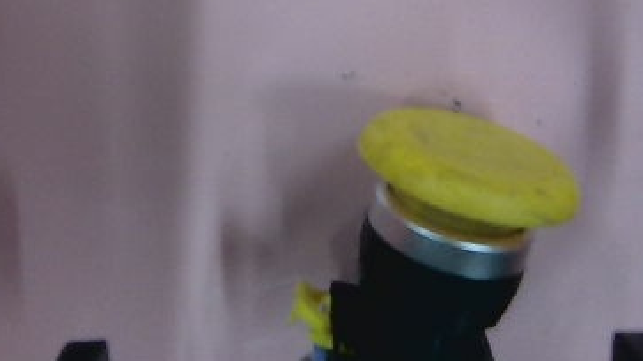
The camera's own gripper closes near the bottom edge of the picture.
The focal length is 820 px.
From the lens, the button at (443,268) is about 5 inches away.
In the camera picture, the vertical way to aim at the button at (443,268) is up.
